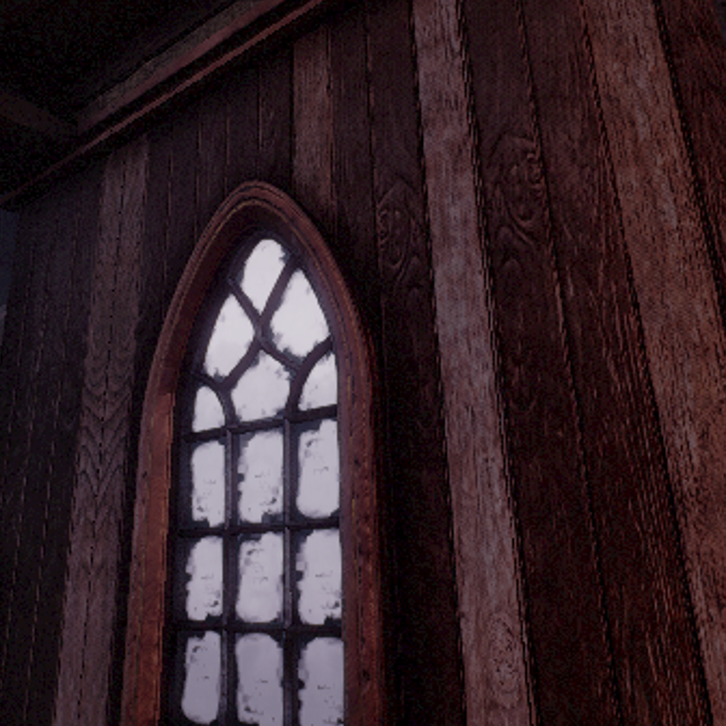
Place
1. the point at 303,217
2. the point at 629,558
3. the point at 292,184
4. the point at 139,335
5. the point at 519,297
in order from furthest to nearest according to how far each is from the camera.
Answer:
1. the point at 139,335
2. the point at 292,184
3. the point at 303,217
4. the point at 519,297
5. the point at 629,558

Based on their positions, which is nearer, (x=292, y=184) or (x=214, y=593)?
(x=292, y=184)

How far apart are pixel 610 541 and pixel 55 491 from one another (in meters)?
2.63

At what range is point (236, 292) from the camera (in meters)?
2.84

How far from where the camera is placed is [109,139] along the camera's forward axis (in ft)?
11.7

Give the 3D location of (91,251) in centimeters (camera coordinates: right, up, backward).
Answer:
(-144, 60, -360)

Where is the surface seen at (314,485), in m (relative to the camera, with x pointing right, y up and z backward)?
(-0.41, -0.99, -5.76)

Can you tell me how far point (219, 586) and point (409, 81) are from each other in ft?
11.9

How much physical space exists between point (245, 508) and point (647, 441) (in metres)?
3.93

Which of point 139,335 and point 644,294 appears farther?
point 139,335

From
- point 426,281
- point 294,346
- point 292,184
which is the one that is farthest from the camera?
point 294,346

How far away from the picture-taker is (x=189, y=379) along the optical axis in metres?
2.91

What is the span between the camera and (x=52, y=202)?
399cm

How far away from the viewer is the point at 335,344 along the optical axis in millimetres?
2382

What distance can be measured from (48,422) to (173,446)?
42.2 inches

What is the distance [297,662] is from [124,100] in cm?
285

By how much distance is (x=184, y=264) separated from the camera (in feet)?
10.1

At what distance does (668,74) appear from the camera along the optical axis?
1.90m

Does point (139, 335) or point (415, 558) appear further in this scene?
point (139, 335)

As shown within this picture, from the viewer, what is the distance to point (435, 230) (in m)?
2.29

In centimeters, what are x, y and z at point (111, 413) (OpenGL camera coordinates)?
(-117, -23, -320)

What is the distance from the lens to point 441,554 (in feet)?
6.74

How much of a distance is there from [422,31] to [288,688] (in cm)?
233
